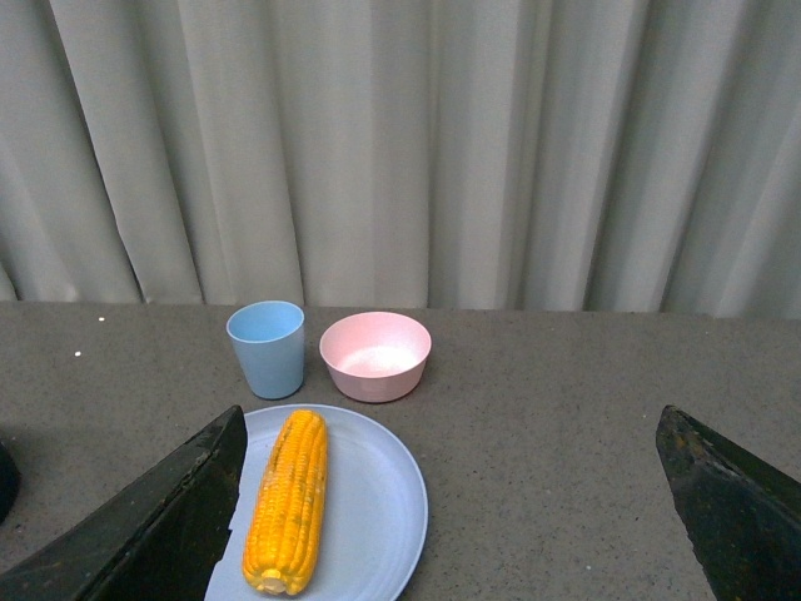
Give your best guess for how wide the bowl at (373, 351) is. Give it in inches. A rough figure will do.
Answer:
4
What is the distance between the camera and the cup at (279, 374), in inches? A rough figure will do.
Answer:
20
Planning a pinch grasp on the cup at (279, 374): how wide is it, in inches? A rough figure will do.
Answer:
3
Along whichever side is longest, how long is the cup at (279, 374), in inches? A rough figure will do.
Answer:
4
